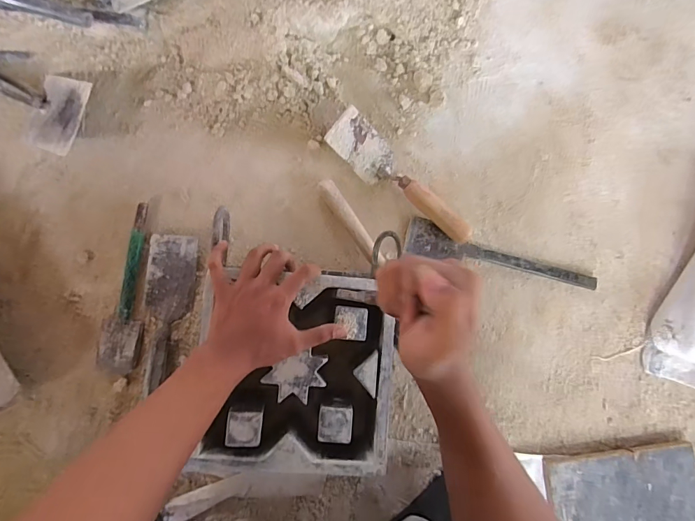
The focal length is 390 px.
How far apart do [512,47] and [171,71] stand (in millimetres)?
575

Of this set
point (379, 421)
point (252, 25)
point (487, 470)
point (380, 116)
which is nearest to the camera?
point (487, 470)

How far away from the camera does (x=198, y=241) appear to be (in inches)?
23.09

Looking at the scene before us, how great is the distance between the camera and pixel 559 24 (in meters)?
0.717

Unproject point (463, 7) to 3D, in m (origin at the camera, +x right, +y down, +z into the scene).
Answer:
(0.202, -0.442, 0.684)

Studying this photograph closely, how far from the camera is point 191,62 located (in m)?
0.609

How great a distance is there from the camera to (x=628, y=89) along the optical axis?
0.703 metres

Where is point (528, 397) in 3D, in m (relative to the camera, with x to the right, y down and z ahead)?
(0.290, 0.219, 0.627)

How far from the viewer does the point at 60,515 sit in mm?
238

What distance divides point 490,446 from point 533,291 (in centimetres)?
39.8

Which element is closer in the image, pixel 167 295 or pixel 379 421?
pixel 379 421

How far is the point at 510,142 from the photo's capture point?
0.664 m

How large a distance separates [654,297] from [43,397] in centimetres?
96.4

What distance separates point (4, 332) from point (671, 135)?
1.111m

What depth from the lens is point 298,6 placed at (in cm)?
56.9

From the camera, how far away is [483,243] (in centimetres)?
63.9

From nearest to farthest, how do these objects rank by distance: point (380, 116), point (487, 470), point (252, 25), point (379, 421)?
1. point (487, 470)
2. point (379, 421)
3. point (252, 25)
4. point (380, 116)

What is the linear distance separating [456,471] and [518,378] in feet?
1.190

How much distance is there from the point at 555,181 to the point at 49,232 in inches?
31.81

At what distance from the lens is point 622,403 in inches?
25.35

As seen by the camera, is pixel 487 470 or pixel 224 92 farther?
pixel 224 92

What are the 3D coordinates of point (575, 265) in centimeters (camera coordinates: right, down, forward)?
(37.9, 0.8, 65.2)

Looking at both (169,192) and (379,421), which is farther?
(169,192)
